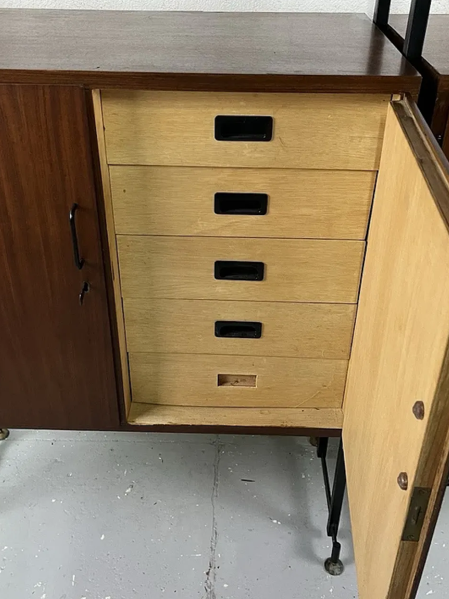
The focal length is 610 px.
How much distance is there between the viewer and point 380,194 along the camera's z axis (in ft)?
3.34

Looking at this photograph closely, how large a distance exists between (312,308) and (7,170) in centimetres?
63

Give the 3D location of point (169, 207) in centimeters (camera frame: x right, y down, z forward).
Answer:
(-10, -17, 110)

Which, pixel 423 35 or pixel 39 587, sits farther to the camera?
pixel 39 587

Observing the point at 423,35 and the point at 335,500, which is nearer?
the point at 423,35

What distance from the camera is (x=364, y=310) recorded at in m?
1.13

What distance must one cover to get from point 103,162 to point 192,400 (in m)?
0.59

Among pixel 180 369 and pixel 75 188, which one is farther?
pixel 180 369

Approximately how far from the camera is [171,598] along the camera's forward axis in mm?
1445

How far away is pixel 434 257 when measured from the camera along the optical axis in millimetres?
677

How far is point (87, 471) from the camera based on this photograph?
5.72 ft

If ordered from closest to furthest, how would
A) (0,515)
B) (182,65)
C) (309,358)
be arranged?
(182,65)
(309,358)
(0,515)

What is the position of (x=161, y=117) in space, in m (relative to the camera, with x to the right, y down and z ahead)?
(-0.11, -0.31, 1.00)

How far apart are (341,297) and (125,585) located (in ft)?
2.81

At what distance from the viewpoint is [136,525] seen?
1.60m

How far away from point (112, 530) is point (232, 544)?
0.31 meters

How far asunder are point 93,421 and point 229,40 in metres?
0.85

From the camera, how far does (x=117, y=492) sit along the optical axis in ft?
5.53

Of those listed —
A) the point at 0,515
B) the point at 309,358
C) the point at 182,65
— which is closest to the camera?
the point at 182,65

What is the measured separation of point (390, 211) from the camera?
0.92m

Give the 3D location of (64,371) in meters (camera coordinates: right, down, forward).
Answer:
(-0.34, 0.15, 1.29)

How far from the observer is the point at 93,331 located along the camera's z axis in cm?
123

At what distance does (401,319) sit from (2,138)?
70cm
